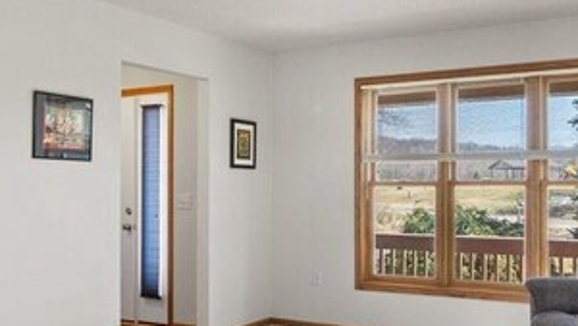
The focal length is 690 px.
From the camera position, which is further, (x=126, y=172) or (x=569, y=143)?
(x=126, y=172)

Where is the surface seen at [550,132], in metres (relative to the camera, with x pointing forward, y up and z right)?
(4.65, 0.22, 1.82)

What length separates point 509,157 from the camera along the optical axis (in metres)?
4.78

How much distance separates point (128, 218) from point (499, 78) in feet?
10.9

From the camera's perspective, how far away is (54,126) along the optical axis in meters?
4.06

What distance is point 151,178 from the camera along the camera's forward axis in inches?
235

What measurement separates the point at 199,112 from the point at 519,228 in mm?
2520

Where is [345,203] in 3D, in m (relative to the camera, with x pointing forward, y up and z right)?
(5.47, -0.32, 0.46)

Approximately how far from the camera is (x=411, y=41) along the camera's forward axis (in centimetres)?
518

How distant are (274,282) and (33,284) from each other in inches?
91.5

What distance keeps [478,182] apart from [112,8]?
277 cm

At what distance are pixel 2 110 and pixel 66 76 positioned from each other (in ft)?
1.54

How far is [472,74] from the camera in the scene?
4907 mm

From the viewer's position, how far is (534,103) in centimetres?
472

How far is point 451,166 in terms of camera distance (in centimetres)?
510

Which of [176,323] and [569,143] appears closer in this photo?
[569,143]

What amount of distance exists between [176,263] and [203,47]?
176cm

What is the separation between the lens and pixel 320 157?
5.62m

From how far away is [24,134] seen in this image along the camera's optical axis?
12.8ft

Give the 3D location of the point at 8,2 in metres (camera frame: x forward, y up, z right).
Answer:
(3.86, 0.85, -1.48)
